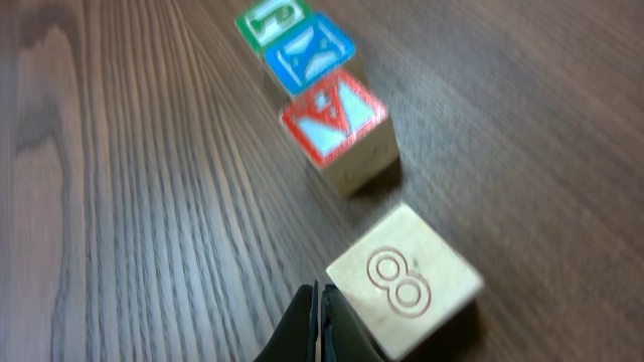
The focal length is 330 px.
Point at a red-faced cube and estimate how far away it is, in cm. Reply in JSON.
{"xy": [336, 120], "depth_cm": 11.0}
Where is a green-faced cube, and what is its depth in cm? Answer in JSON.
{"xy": [274, 15], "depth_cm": 14.1}
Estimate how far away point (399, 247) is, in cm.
9.4
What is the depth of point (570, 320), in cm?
9.4
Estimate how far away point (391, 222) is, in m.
0.098
